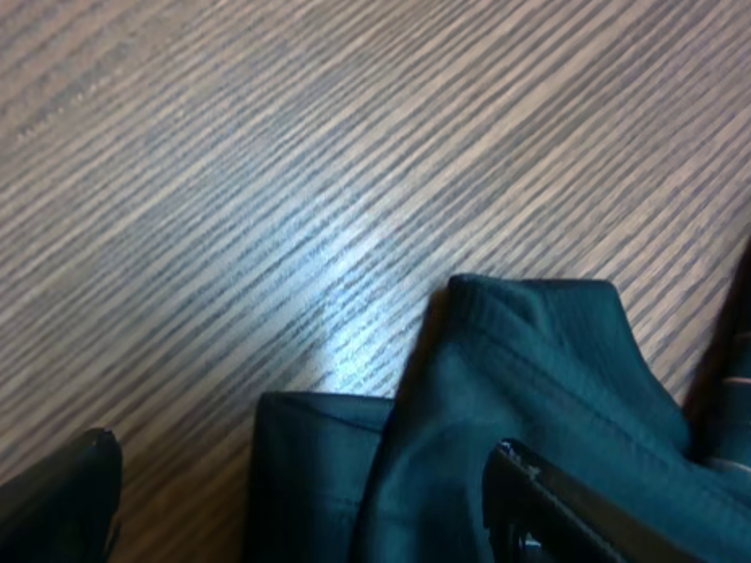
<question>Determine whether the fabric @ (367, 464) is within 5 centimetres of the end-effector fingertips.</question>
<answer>yes</answer>
